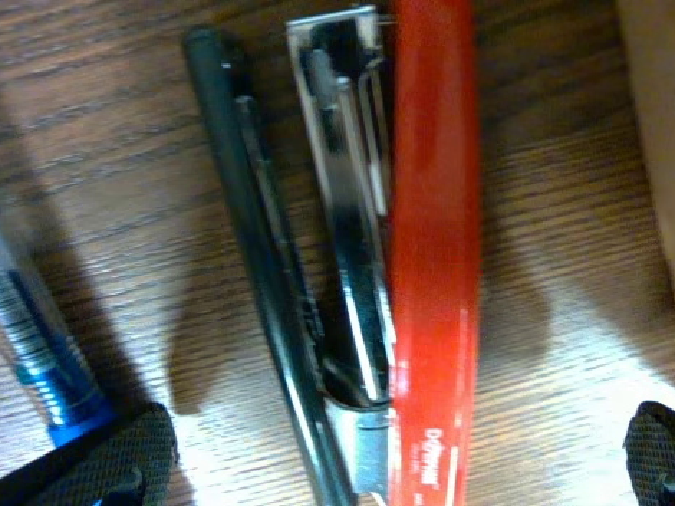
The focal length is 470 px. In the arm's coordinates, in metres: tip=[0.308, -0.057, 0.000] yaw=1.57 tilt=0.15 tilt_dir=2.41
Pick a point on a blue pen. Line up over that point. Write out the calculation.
Blue pen: at (0, 281)
Going straight down, the gripper lands at: (401, 424)
Gap right in the picture ≈ -0.073 m
Gap up in the picture ≈ 0.031 m
Picture right, in the arm's axes = (cos(yaw), sin(yaw)) = (cos(1.57), sin(1.57)) = (0.001, 1.000)
Picture up, in the arm's axes = (-sin(yaw), cos(yaw)) = (-1.000, 0.001)
Move = gap right * picture right + gap up * picture up = -0.073 * (0.001, 1.000) + 0.031 * (-1.000, 0.001) = (-0.031, -0.073) m
Goal = tip + move = (0.308, -0.057) + (-0.031, -0.073) = (0.277, -0.130) m
Distance to move = sqrt((-0.031)^2 + (-0.073)^2) = 0.079 m
Lined up before the move (within 0.02 m)? 0.079 >= 0.02, so no
